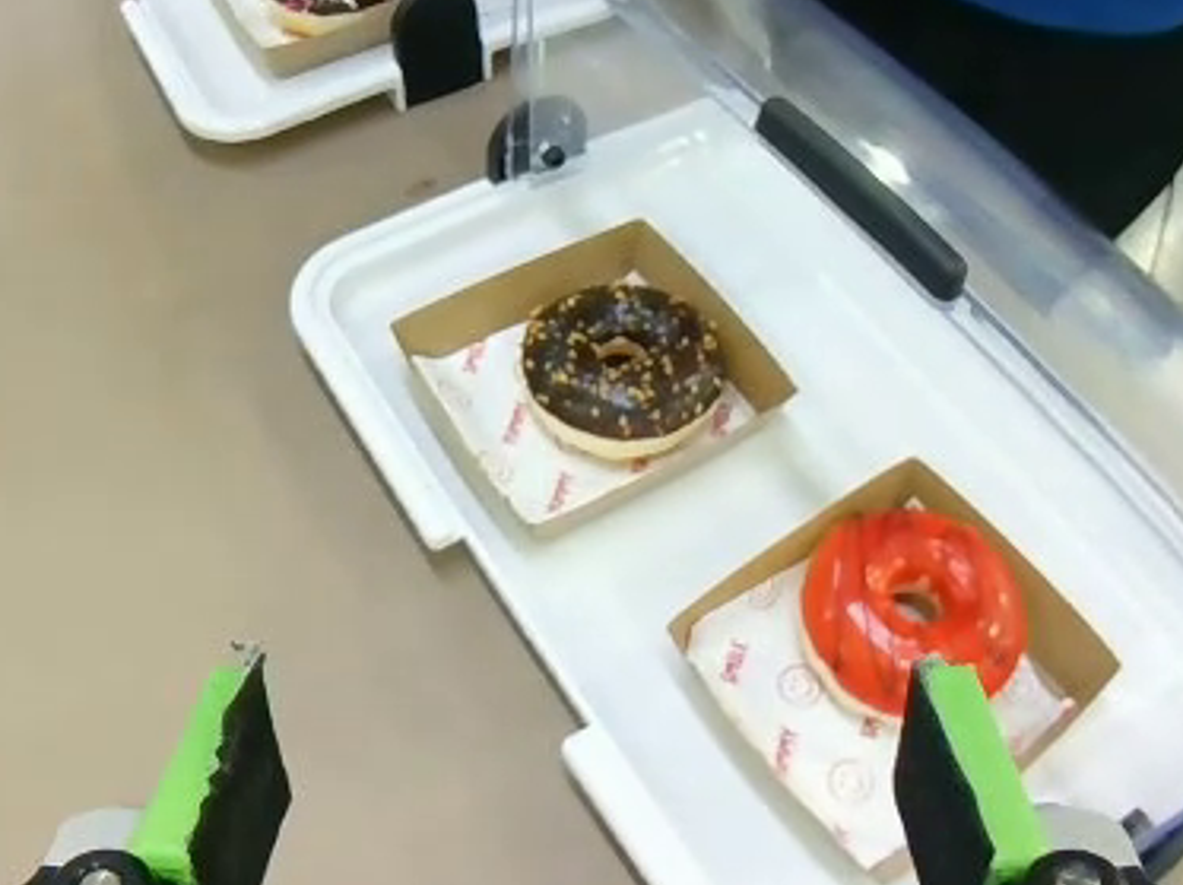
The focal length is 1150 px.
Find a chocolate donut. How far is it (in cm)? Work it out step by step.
Position in the image: (623, 366)
Edges: (524, 372), (724, 372)
Size in pixels = 724 - 524 = 200 px
True size ≈ 8.9 cm
Depth = focal length × true size / size in pixels = 1150 × 8.9 / 200 = 51.2 cm
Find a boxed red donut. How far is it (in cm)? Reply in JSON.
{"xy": [823, 747], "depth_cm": 43.3}
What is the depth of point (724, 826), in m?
0.42
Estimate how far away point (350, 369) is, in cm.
51.9
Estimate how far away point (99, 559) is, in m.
0.48
